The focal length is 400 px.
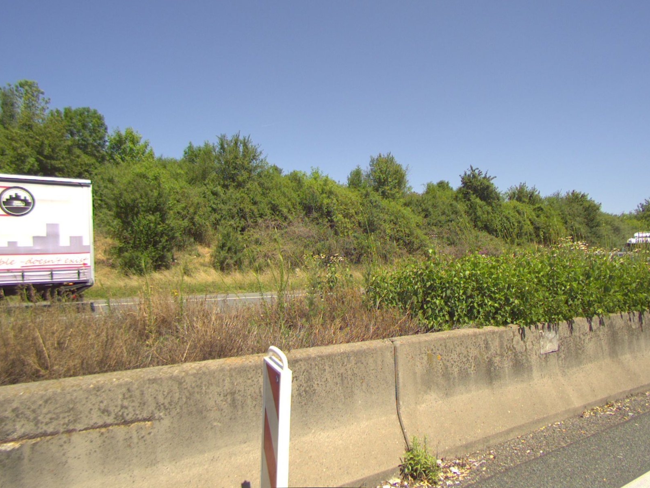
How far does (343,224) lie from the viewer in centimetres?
3082

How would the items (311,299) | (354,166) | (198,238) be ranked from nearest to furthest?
(311,299) < (198,238) < (354,166)

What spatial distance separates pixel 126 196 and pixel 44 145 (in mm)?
13925

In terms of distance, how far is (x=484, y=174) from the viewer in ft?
140

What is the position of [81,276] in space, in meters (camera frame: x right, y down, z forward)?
(-7.11, 0.92, 11.65)

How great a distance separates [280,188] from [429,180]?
18.3 meters

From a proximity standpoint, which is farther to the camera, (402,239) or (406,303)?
(402,239)

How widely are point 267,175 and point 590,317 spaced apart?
90.7ft

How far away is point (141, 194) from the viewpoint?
12574mm

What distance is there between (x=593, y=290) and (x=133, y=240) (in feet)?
39.2

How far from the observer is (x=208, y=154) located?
30.0m

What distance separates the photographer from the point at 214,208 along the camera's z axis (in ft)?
90.4

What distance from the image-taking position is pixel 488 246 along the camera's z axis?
123 ft

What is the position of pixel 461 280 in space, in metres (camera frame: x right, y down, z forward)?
(1.34, 0.34, 3.93)

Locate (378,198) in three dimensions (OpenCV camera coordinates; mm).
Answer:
(4576, -3706, 34148)

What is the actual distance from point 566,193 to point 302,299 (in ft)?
197

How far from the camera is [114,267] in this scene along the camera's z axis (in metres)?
12.1

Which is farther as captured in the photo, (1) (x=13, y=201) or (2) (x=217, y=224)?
(2) (x=217, y=224)

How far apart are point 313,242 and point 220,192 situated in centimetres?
730

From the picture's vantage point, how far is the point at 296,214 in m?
30.9

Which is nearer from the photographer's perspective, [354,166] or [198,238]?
[198,238]

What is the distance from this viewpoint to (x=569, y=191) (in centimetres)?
5388

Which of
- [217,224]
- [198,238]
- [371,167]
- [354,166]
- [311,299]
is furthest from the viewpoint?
[371,167]
